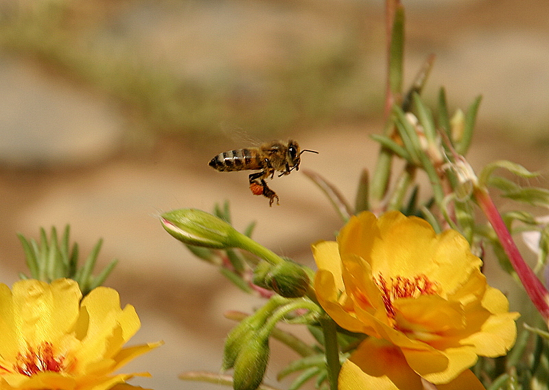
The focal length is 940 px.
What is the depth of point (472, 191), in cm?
17.0
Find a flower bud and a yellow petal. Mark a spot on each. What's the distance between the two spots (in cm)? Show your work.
Flower bud: at (199, 228), depth ≈ 14.4 cm
Yellow petal: at (103, 325), depth ≈ 13.7 cm
Offset in the image plane ≈ 1.9 cm
Depth offset = 14.4 − 13.7 = 0.7 cm
Total distance = √(offset in the image plane² + depth offset²) = √(1.9² + 0.7²) = 2.0 cm
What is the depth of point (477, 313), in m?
0.132
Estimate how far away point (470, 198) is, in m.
0.173
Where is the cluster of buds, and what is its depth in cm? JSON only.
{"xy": [232, 239], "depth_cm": 14.4}
